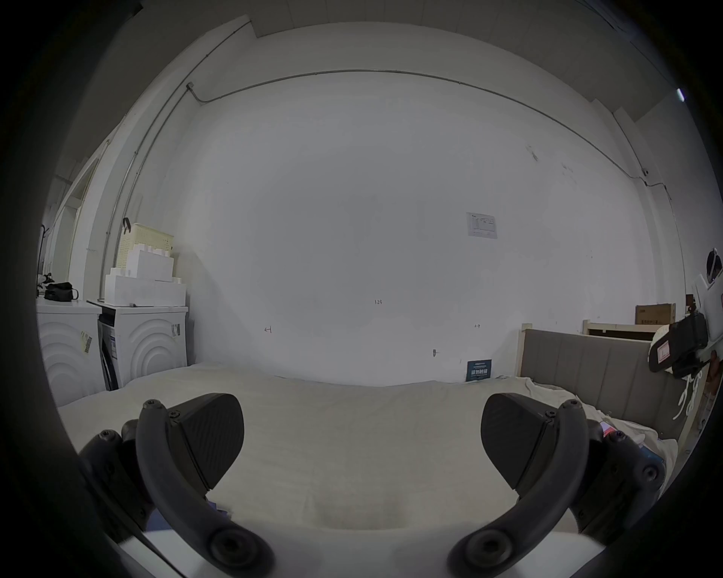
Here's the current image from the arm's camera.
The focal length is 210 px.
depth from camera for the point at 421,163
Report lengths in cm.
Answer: 125.6 cm
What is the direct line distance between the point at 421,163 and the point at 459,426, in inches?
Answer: 59.0 in
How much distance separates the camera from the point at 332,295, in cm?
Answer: 120.1 cm
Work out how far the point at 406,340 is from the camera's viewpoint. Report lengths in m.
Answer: 1.168 m
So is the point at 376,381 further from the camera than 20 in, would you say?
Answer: yes
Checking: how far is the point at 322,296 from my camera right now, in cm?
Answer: 120.2 cm
